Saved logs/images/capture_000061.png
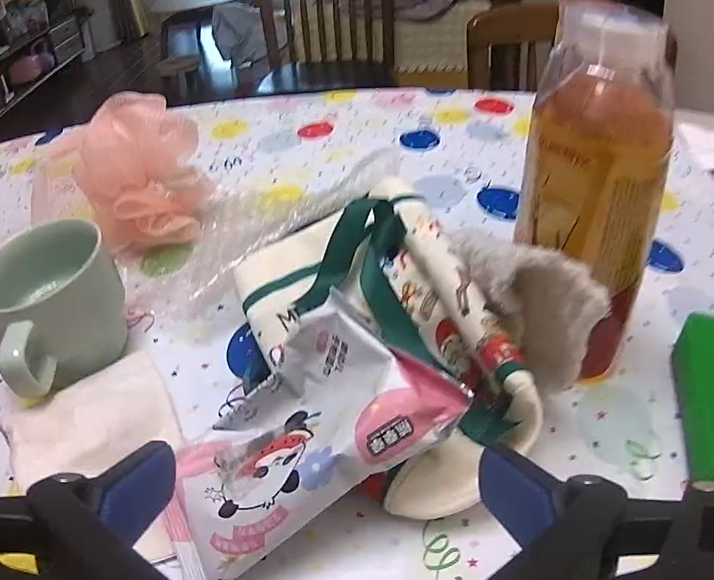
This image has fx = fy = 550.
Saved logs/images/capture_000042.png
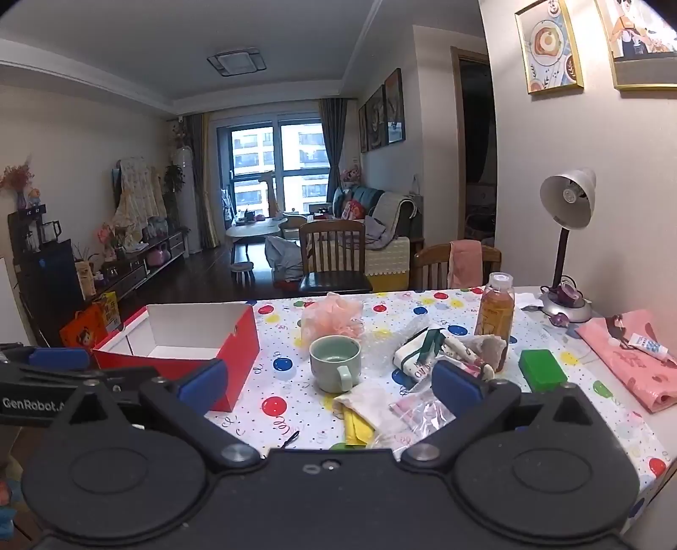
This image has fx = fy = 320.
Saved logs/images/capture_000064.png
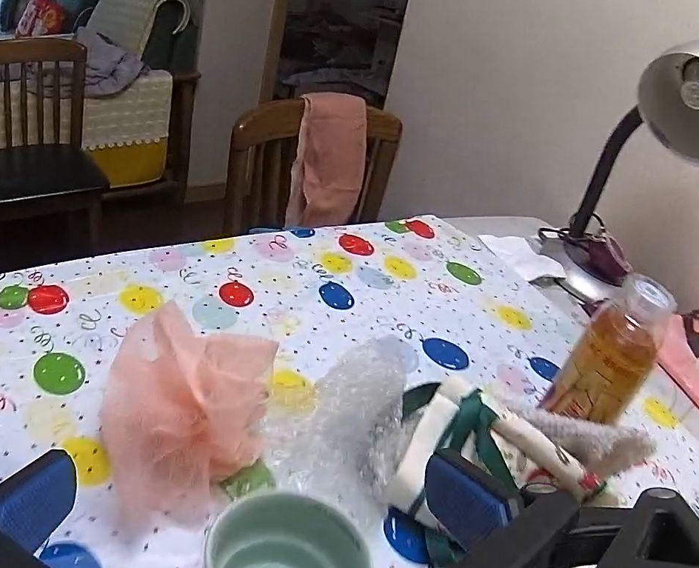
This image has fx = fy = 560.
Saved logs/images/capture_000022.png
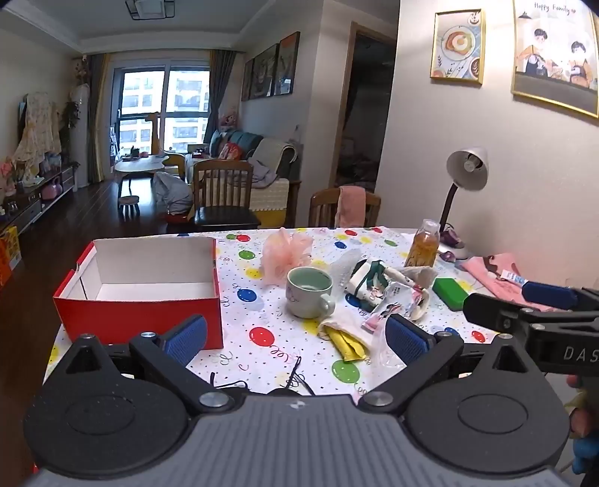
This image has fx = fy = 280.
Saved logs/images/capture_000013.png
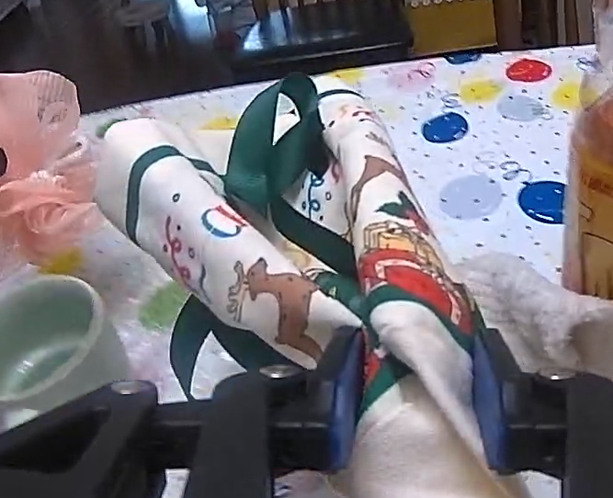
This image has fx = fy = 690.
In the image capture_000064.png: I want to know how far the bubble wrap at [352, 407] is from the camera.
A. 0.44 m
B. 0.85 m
A
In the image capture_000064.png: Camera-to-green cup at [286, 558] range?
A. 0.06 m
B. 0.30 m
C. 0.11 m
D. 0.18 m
B
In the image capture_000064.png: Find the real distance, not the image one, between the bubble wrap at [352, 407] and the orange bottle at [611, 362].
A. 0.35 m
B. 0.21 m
B
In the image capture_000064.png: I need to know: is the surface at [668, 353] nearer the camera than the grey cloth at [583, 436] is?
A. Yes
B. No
B
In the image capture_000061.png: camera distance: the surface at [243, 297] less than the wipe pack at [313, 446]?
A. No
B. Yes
A
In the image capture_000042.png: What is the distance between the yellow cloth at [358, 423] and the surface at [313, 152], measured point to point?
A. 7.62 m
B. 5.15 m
B
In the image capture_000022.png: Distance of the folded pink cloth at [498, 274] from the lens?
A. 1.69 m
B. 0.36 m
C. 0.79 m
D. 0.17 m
C
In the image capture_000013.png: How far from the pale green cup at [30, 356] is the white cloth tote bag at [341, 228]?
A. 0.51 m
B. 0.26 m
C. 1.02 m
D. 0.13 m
B
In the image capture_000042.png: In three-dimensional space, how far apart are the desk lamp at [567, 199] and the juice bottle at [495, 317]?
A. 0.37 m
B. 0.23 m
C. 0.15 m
A
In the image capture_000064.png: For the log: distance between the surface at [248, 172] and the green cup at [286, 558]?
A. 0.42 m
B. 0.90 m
B
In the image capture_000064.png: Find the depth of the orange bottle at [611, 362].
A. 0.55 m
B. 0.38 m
B
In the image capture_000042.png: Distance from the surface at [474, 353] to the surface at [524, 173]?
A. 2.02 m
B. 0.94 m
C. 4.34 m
B
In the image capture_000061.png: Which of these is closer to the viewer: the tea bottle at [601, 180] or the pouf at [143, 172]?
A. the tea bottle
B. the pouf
A
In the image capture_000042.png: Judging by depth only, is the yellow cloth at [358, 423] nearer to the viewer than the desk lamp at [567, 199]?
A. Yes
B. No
A
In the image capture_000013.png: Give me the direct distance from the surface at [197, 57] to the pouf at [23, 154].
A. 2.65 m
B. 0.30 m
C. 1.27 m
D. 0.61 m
A
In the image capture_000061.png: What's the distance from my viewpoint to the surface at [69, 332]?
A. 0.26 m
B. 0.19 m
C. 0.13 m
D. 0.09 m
A
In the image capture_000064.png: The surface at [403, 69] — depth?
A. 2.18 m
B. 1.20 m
B
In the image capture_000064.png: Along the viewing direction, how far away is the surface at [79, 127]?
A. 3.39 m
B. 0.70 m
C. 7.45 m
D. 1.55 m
D
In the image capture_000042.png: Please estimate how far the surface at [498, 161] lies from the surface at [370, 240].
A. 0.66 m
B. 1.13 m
B
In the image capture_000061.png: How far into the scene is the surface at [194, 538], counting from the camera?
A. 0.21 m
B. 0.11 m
A
